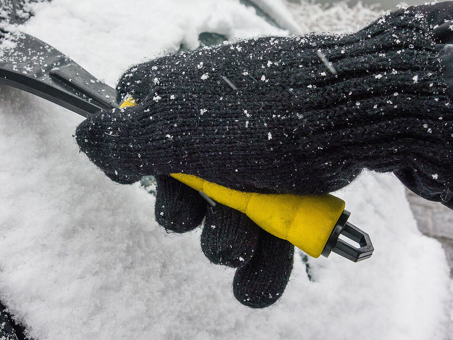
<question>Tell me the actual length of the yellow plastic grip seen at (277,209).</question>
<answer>13.4cm</answer>
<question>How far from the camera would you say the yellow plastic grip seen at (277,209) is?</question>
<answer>25.7cm</answer>
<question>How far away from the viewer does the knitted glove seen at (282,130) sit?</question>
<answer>23.4cm</answer>
